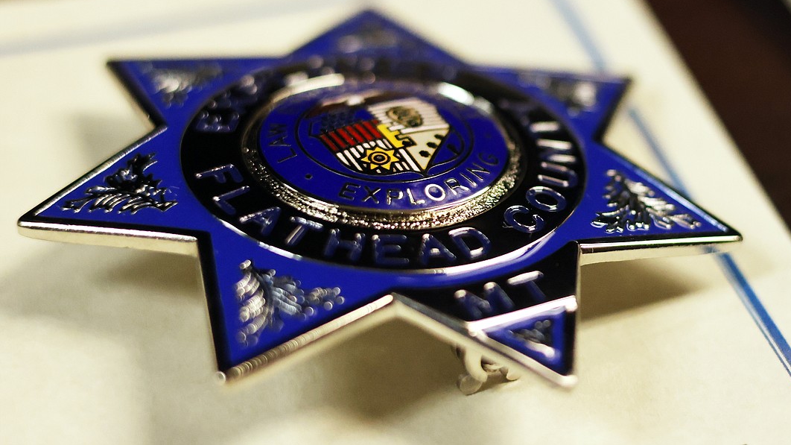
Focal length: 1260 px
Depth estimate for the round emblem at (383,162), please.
123 mm.
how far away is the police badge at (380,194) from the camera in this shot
119 mm.
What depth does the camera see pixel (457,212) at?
119 mm.
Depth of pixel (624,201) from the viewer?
124 mm.
